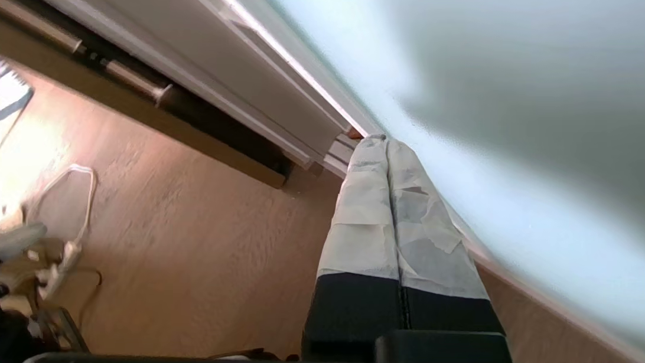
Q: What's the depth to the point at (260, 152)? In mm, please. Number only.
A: 1046
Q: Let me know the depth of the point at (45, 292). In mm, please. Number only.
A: 1494
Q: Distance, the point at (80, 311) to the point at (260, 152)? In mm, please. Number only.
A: 966
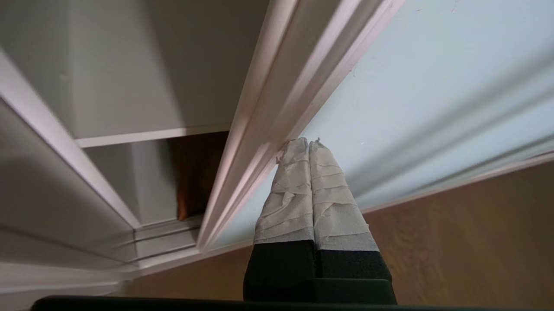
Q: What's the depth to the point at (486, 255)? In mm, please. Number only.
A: 1003
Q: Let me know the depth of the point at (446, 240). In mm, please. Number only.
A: 988
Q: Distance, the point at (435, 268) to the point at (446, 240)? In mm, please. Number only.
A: 110
